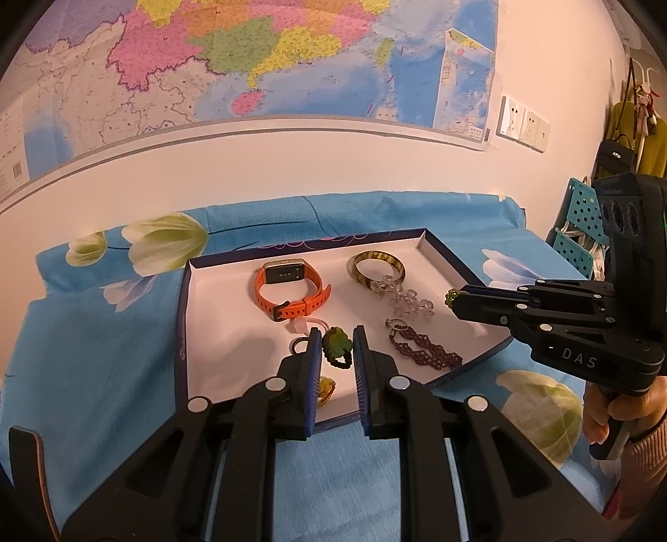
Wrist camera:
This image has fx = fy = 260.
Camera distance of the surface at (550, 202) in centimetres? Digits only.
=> 61.7
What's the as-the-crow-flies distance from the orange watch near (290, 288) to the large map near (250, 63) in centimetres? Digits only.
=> 26.3
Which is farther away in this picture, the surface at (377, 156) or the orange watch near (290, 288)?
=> surface at (377, 156)
